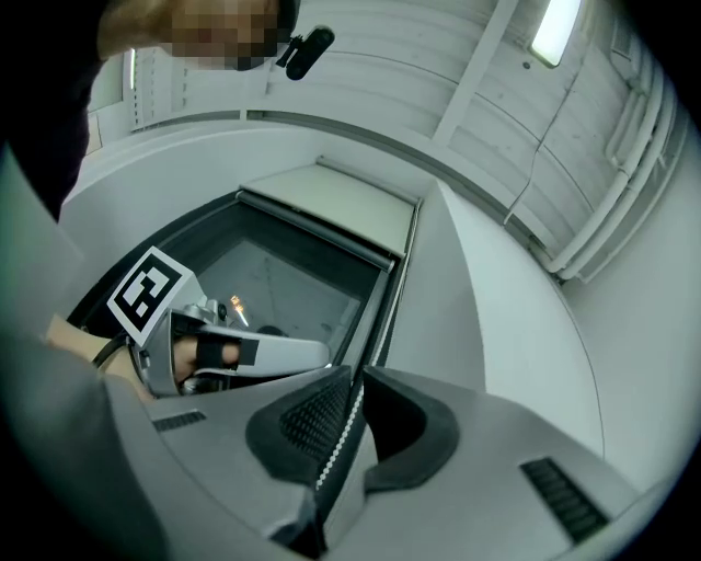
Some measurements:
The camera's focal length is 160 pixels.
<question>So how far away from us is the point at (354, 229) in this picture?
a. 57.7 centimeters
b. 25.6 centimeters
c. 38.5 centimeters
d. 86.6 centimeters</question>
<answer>a</answer>
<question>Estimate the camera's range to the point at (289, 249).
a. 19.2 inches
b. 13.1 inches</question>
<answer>a</answer>
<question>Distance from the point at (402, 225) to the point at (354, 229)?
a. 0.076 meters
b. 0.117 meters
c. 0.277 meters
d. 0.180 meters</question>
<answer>c</answer>
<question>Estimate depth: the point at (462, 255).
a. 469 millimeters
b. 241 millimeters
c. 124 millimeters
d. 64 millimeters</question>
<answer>b</answer>
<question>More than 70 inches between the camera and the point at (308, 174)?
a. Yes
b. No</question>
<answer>b</answer>
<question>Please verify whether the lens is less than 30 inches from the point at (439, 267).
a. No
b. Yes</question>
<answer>b</answer>
